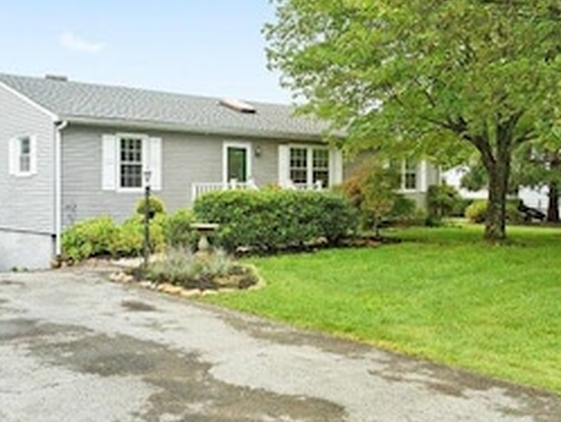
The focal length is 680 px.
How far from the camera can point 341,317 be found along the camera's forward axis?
9031mm

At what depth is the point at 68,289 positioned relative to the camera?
441 inches

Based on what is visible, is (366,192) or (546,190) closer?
(366,192)

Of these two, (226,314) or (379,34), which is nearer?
(226,314)

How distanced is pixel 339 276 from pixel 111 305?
166 inches

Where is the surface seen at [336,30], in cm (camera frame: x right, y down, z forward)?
(132, -428, 1605)

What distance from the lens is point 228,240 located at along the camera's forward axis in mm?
14447

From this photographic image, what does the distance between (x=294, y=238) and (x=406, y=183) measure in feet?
31.4

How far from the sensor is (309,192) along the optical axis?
51.4ft

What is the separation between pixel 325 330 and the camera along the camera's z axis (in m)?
8.44

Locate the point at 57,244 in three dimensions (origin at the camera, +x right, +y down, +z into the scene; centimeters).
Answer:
(-560, 84, 1673)

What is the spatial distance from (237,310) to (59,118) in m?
9.05

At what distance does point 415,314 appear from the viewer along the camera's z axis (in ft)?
30.4

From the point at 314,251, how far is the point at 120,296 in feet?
19.8

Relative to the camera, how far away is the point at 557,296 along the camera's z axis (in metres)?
10.5

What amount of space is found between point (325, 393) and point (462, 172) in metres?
34.0

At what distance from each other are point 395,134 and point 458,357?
10.1 m

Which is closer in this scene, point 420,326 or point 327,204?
point 420,326

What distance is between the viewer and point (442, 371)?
6.69m

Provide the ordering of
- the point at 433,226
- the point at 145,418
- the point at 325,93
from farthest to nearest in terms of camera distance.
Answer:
the point at 433,226
the point at 325,93
the point at 145,418

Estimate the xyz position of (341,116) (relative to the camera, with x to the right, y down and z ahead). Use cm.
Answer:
(145, -230, 1641)

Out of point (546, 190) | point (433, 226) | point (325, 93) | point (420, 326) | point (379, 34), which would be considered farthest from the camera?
point (546, 190)

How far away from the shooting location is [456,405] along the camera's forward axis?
5.58m
